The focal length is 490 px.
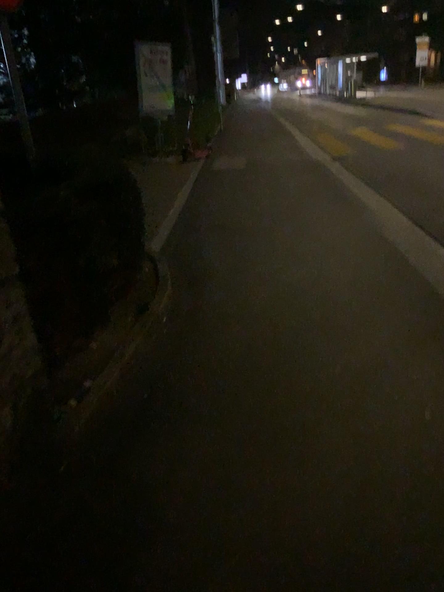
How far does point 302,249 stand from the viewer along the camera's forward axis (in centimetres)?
448

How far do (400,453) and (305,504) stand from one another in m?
0.49

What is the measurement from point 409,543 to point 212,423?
0.93 metres

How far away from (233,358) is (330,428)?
0.76 m

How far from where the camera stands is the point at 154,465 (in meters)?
2.01

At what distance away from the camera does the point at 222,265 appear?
13.7 ft

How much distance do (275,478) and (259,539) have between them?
11.3 inches

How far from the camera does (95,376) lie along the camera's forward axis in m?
2.51

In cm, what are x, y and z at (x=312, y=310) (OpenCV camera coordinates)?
(62, 14, 333)

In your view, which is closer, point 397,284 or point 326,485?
point 326,485

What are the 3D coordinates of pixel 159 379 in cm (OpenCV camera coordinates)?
(-32, 47, 260)

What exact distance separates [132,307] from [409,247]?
8.81ft

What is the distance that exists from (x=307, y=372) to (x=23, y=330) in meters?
1.49

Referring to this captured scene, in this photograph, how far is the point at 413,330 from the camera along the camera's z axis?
301cm

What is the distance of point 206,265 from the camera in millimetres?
4164

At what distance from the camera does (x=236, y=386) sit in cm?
252

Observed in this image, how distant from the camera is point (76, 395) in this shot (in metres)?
2.35

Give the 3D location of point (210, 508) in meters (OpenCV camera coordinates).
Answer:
(-0.04, 0.80, 1.79)

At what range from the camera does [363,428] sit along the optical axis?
7.13 feet
